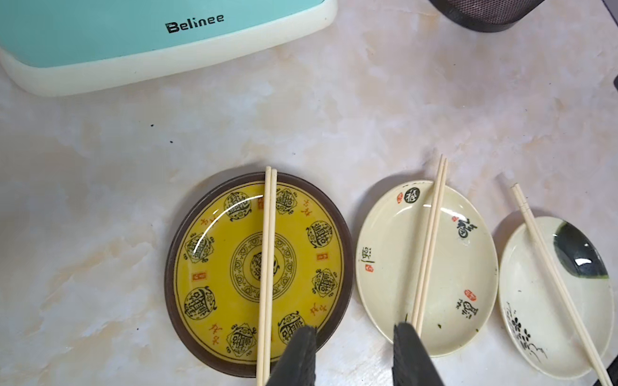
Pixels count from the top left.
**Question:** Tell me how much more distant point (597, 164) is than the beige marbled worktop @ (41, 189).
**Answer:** Around 9.4 centimetres, I think.

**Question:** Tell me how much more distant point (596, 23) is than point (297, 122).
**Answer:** Around 9.7 centimetres, I think.

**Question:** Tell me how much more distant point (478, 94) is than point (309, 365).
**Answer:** Around 27.0 centimetres, I think.

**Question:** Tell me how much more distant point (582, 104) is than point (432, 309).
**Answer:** Around 8.0 centimetres, I think.

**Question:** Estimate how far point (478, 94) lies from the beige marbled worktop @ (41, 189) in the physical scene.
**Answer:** I'd say 43.6 centimetres.

